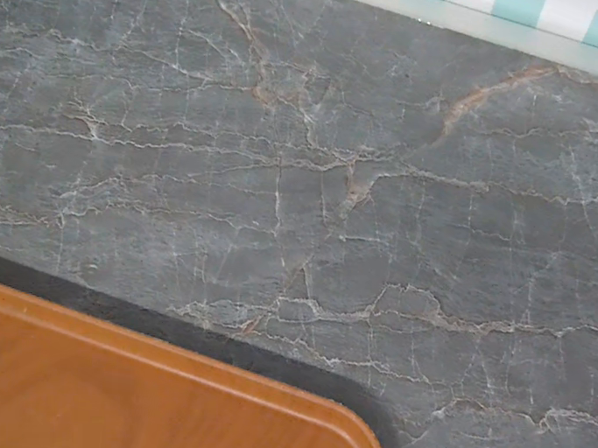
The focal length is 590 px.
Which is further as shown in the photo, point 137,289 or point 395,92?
point 395,92

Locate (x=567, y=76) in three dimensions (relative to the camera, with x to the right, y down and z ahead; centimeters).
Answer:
(15.4, -7.8, 32.2)

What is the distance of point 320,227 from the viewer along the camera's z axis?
0.295 metres

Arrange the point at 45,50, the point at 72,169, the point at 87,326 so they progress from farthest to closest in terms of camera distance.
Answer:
1. the point at 45,50
2. the point at 72,169
3. the point at 87,326

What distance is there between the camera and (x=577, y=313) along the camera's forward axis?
0.870 ft

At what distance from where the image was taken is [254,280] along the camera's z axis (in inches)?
11.26

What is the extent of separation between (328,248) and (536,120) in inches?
5.26

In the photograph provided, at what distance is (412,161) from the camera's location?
0.307 m

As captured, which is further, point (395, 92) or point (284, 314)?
point (395, 92)

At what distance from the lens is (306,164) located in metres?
0.311

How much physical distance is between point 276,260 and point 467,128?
123 millimetres

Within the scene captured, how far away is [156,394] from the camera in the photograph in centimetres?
26.4

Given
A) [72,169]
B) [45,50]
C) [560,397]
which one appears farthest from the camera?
[45,50]

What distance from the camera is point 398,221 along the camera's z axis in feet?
0.961

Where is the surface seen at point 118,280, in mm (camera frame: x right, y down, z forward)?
(-81, 26, 292)

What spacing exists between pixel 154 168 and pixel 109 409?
0.373 feet

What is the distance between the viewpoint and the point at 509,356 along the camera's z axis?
0.260m

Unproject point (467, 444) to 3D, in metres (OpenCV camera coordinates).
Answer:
(0.076, 0.092, 0.245)

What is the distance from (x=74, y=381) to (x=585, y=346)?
0.231m

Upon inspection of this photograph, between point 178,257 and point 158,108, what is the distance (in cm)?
8.1

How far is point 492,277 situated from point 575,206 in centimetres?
6.1

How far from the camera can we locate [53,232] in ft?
1.003
